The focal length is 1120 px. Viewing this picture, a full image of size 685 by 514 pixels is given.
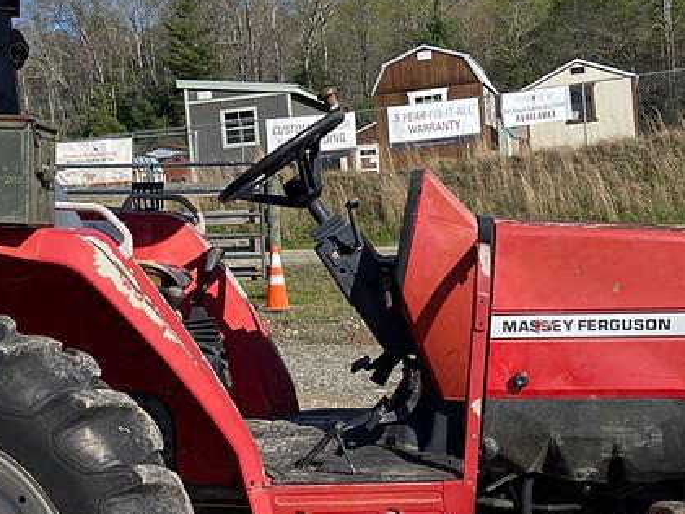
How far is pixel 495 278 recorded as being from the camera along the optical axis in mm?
2984

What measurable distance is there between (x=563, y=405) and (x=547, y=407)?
0.04 m

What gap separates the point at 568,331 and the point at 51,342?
1.33 meters

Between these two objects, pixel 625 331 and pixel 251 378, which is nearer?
pixel 625 331

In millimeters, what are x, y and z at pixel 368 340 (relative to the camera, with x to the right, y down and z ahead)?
(222, 734, 9754)

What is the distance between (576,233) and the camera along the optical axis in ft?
9.91

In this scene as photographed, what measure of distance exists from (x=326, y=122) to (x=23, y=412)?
1.19m

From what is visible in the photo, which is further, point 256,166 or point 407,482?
point 256,166

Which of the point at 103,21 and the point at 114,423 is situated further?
the point at 103,21

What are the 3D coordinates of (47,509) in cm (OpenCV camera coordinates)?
(-70, 60, 261)

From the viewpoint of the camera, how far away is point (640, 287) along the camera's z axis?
117 inches

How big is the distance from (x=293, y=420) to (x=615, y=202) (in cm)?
1450

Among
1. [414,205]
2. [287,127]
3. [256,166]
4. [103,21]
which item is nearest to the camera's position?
[414,205]

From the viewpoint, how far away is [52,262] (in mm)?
2843

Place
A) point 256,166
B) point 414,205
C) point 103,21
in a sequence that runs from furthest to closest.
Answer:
point 103,21, point 256,166, point 414,205

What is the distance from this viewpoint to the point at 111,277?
2838mm

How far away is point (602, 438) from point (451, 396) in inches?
16.2

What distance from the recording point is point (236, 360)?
3.89 m

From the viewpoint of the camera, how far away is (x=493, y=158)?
67.6 feet

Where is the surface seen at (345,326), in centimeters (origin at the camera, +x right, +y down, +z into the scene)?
(3, 65, 1046)

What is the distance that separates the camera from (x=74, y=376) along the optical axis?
2.64 meters

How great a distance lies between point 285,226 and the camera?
19.8 metres

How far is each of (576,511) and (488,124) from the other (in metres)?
29.5
